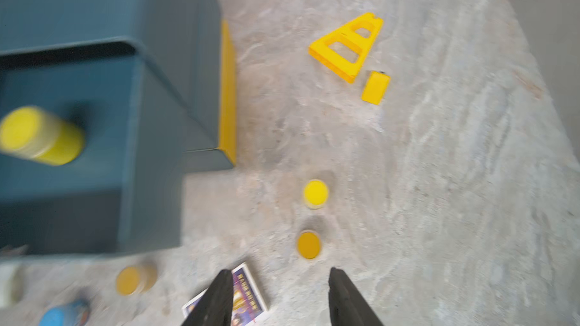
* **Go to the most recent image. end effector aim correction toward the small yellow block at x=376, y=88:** 14.7 cm to the right and 2.1 cm up
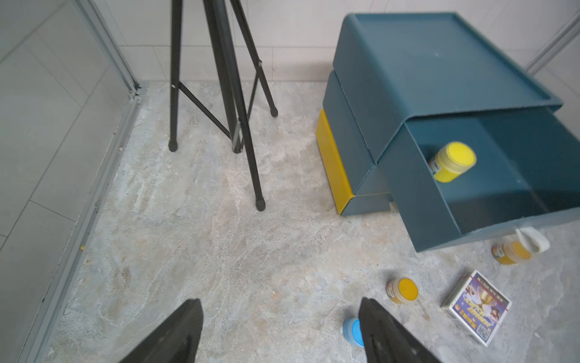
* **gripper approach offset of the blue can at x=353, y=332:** 10.1 cm
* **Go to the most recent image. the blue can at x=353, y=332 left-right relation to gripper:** right
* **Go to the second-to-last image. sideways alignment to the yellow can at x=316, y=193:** 4.4 cm to the right
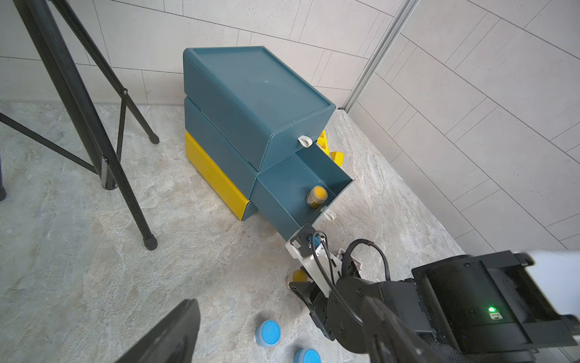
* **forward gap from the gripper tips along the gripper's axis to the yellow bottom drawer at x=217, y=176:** 30.8 cm
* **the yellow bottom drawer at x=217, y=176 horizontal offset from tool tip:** 12.9 cm to the left
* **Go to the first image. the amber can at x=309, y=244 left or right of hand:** right
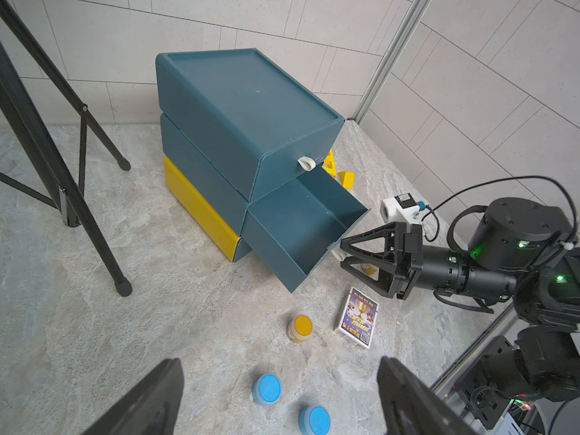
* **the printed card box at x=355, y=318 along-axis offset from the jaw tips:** 24.8 cm
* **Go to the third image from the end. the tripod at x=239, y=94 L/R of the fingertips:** left
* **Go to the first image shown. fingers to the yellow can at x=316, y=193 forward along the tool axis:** 17.5 cm
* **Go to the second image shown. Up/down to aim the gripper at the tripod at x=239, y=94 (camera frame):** up
